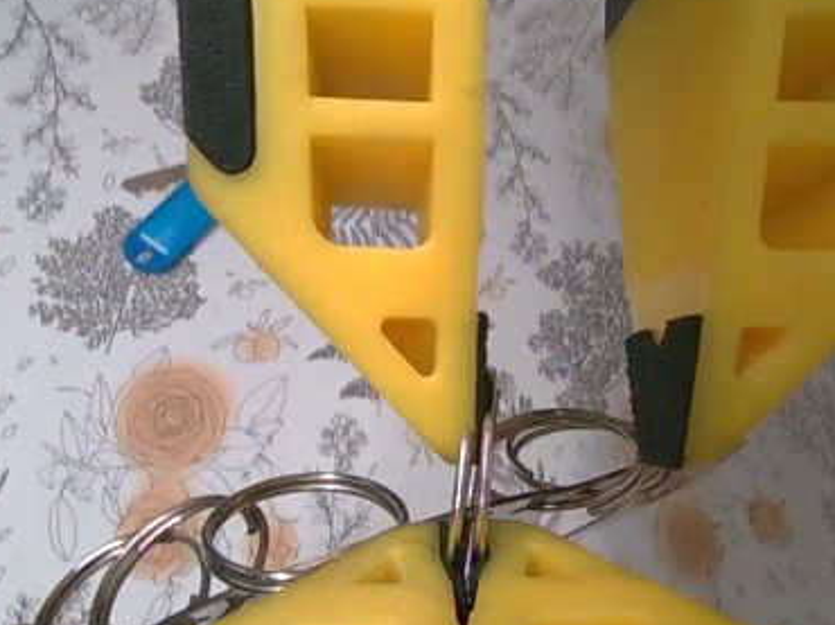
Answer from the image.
If a pan meant to centre the blue-headed key at (x=172, y=231) went the wrong way, which edge of the view would the blue-headed key at (x=172, y=231) drift toward, left or right?
Answer: left
Suppose this photo were printed on window glass so it reads correctly from indoors. Seen from outdoors, is the wrists at (x=335, y=486) to the right or left of the blue-headed key at (x=172, y=231)?
Answer: left
If the photo is revealed on screen with a downward wipe, which of the wrists at (x=335, y=486) or the blue-headed key at (x=172, y=231) shows up first?
Answer: the blue-headed key
Would an arrow drawn from the gripper pointing away from the wrists at (x=335, y=486) aim to the right or left?
Answer: right
